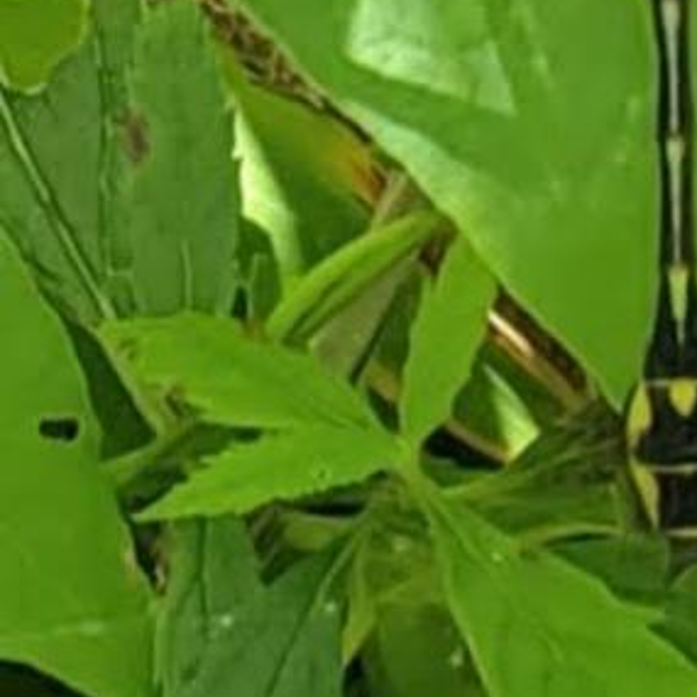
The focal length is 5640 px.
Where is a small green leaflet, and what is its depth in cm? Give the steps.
Pixel: (236, 375)
Endpoints: (103, 331), (372, 419)
Apparent size = √((372 − 103)² + (419 − 331)²) = 283 px
True size ≈ 1.2 cm
Distance from the camera = focal length × true size ÷ apparent size = 5640 × 1.2 ÷ 283 = 23.9 cm
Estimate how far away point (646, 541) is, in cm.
24.7
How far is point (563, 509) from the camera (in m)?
0.249
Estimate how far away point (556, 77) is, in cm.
23.2
